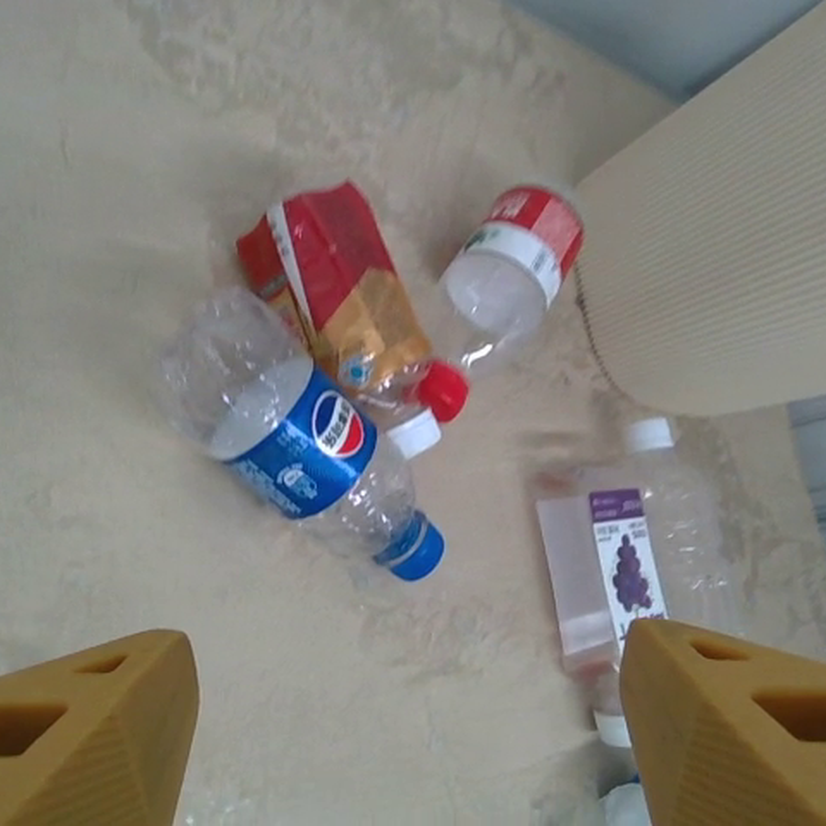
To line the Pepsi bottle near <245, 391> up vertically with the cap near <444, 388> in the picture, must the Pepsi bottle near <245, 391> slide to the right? Yes
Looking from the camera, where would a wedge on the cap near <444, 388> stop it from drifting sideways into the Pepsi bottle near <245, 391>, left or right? Left
